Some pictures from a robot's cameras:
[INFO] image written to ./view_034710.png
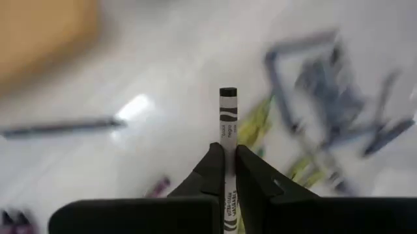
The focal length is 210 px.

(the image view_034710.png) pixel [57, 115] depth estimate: 17.1 centimeters.
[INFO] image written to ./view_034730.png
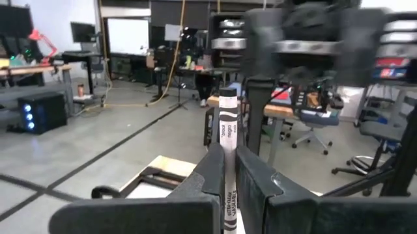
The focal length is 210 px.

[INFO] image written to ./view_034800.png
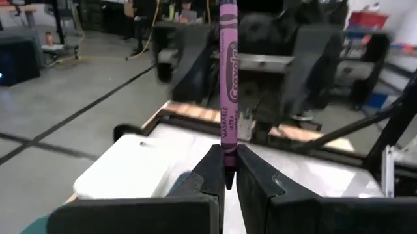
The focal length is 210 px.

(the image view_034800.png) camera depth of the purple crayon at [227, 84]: 9.1 centimeters.
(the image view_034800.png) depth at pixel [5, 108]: 202.3 centimeters.
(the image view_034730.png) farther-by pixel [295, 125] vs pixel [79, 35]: 64.0 centimeters.
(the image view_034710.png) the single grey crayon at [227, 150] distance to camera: 9.8 centimeters.
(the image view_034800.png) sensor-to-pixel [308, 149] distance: 72.5 centimeters.
